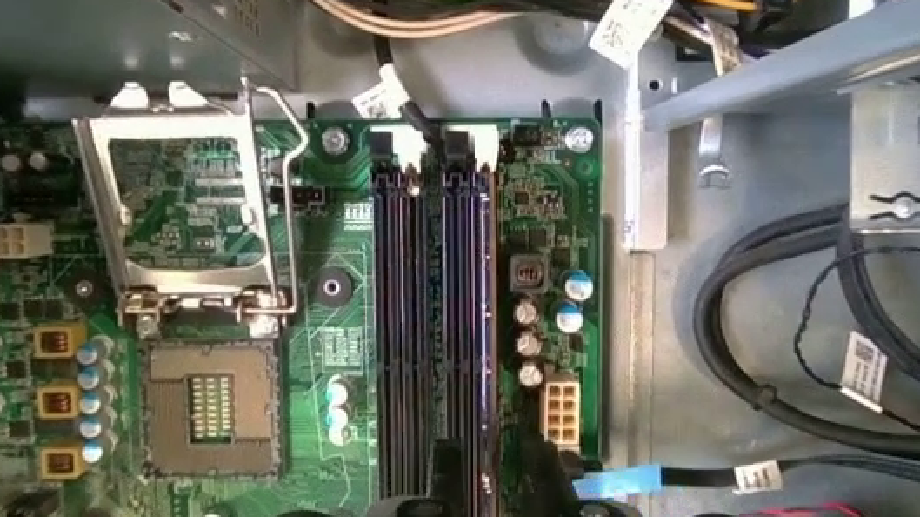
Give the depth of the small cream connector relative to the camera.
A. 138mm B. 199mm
B. 199mm
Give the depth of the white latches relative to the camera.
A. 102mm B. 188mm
B. 188mm
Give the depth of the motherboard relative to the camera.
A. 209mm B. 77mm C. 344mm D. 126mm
A. 209mm
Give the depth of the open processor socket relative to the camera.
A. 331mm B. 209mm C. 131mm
B. 209mm
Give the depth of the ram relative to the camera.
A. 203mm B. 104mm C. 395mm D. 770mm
A. 203mm
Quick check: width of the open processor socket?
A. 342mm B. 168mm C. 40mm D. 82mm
C. 40mm
